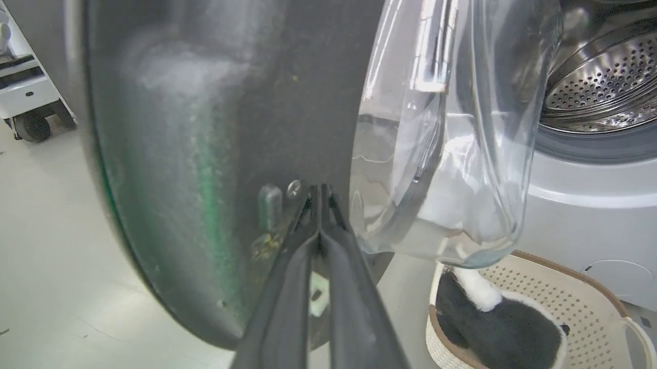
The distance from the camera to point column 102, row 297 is 24.7 inches.
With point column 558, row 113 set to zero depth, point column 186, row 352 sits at -4.6 inches.
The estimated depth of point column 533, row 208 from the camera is 18.9 inches.
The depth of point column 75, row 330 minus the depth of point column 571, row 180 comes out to 4.9 inches.
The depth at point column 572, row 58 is 22.5 inches.
